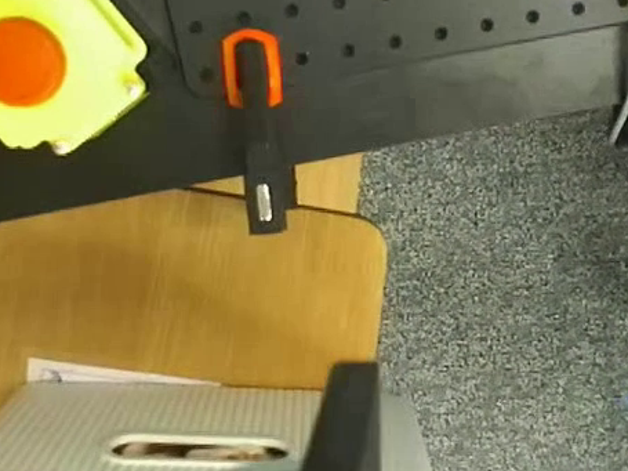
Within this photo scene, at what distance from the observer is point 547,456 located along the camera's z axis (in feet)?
4.633

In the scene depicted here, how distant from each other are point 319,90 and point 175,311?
0.689 ft

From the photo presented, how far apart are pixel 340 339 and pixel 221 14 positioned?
24.5 cm

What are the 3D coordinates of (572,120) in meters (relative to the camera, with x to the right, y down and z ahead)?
(0.341, -0.153, 1.311)

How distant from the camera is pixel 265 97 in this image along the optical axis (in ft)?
1.833

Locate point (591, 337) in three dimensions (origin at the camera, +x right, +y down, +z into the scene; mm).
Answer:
(386, 143, 1370)

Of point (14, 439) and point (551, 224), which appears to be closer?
point (14, 439)

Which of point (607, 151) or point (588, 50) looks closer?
point (588, 50)

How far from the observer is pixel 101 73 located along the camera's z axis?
56.1 centimetres

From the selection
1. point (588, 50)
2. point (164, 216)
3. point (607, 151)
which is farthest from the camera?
point (607, 151)

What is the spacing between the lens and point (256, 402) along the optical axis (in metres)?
0.678

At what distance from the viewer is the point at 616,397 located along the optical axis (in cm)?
138.9

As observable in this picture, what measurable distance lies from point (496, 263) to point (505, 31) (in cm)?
83.2

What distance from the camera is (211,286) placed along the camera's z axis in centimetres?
69.6

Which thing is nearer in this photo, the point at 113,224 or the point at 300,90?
the point at 300,90

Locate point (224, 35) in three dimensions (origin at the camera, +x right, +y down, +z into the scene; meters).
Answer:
(-0.047, -0.108, 0.563)

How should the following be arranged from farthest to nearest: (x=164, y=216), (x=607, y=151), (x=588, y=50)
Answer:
(x=607, y=151) → (x=164, y=216) → (x=588, y=50)

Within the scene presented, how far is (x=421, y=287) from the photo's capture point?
1364 mm

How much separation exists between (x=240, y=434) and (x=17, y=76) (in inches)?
9.42

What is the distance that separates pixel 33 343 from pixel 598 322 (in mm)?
873

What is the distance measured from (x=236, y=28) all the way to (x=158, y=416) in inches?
9.80

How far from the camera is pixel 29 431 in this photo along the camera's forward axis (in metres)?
0.628

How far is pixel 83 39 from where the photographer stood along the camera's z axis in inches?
21.88
